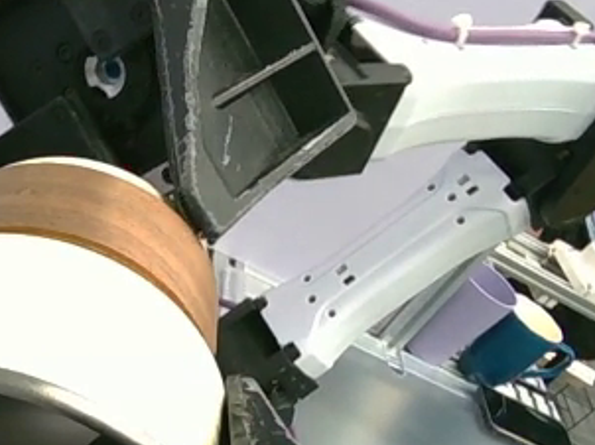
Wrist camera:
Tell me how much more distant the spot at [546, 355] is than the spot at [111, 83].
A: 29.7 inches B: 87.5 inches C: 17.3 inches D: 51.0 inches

A

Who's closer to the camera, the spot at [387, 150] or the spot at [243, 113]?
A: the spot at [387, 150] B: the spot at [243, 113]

B

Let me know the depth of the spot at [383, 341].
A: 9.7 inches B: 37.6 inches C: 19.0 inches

B

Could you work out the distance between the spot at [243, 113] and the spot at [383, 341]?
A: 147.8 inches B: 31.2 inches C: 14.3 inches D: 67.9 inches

B

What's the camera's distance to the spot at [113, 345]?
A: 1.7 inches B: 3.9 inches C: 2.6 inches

B

